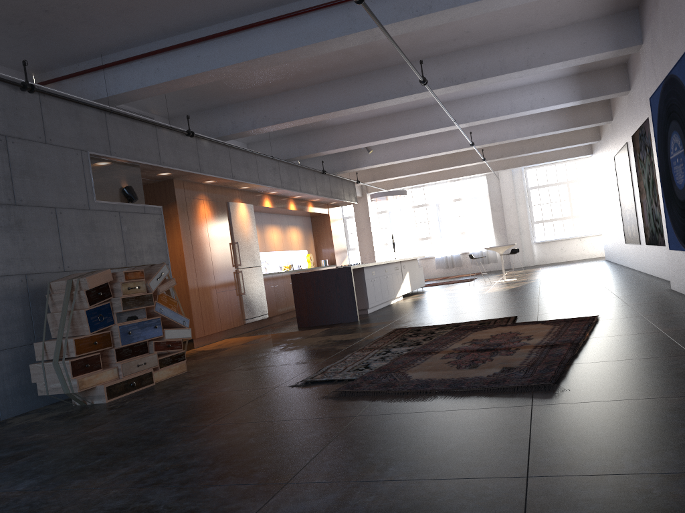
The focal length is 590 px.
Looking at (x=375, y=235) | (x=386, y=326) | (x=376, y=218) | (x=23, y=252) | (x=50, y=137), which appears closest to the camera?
(x=23, y=252)

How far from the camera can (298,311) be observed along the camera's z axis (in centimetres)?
1052

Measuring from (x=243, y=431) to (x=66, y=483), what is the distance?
104 cm

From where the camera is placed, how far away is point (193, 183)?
9.90m

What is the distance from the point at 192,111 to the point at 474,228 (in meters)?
14.8

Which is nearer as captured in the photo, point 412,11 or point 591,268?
point 412,11

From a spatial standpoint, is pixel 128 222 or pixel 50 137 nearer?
pixel 50 137

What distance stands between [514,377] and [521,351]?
94 cm

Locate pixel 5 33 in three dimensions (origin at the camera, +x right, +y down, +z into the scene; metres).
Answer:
(-3.91, -2.55, 6.37)

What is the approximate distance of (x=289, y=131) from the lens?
12.6 metres

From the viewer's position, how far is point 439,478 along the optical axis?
2585 mm

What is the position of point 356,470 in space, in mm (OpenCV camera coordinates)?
(-51, 962, 2828)

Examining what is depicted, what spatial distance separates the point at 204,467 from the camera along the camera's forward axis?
10.5ft

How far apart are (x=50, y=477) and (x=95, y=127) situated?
4917mm

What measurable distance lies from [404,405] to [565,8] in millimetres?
6340

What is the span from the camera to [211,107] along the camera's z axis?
10.1m

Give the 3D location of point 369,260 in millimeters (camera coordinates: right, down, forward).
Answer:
(67, -311, 21436)

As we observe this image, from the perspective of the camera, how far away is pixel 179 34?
23.0 ft

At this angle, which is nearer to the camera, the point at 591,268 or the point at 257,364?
the point at 257,364

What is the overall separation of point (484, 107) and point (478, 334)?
6609 mm

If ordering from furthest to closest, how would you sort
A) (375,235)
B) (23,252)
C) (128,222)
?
(375,235) → (128,222) → (23,252)

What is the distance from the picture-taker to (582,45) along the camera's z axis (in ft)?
27.7

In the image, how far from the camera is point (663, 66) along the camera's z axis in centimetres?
723
